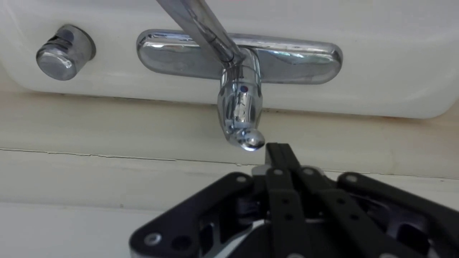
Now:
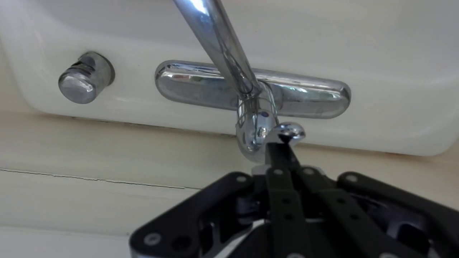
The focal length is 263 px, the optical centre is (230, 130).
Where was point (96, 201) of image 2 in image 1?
[90, 175]
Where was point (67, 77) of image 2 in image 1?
[44, 53]
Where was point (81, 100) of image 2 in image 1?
[61, 77]
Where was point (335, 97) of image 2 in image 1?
[325, 61]
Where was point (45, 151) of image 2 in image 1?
[37, 129]
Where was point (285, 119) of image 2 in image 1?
[273, 87]
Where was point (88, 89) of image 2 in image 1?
[67, 65]
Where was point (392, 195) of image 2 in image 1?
on the gripper
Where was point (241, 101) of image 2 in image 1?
[224, 70]
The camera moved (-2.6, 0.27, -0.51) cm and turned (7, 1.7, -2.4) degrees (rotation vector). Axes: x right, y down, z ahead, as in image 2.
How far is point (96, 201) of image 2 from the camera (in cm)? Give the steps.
Same point in image 1: (90, 175)
Lens distortion: small
Corrected for the turn = (90, 175) rotated by (-7, -1.7, 2.4) degrees = (73, 204)
Parallax in x = 73 − 96 = -23 px
Pixels from centre = 73 − 230 = -157 px
Depth = (focal length × move right − pixels from centre × move ahead) ÷ parallax = (263 × (-2.6) − (-157) × (-0.51)) ÷ (-23) = (-683.8 − 80.07) ÷ (-23) = -763.87 ÷ (-23) = 33.2 cm
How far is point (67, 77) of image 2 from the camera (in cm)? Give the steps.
Same point in image 1: (44, 53)
Lens distortion: small
Corrected for the turn = (44, 53) rotated by (-7, -1.7, 2.4) degrees = (41, 78)
Parallax in x = 41 − 67 = -26 px
Pixels from centre = 41 − 230 = -189 px
Depth = (focal length × move right − pixels from centre × move ahead) ÷ parallax = (263 × (-2.6) − (-189) × (-0.51)) ÷ (-26) = (-683.8 − 96.39) ÷ (-26) = -780.19 ÷ (-26) = 30.0 cm
